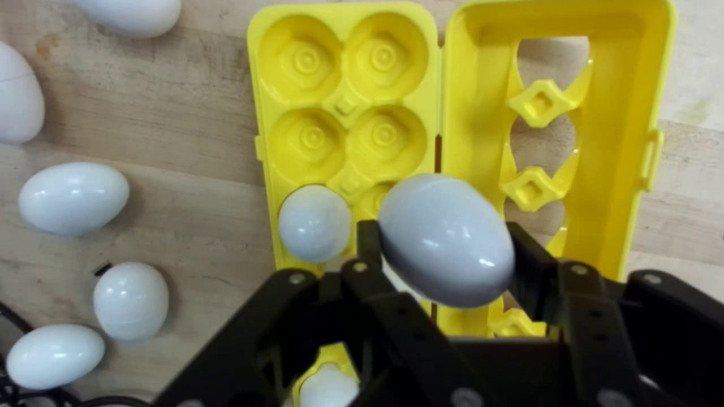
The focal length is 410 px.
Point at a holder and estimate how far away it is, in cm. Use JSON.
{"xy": [346, 105], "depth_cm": 23.3}
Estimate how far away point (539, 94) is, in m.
0.215
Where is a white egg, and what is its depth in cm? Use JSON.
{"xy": [435, 226], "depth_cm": 14.4}
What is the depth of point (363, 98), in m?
0.236
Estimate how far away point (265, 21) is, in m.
0.220
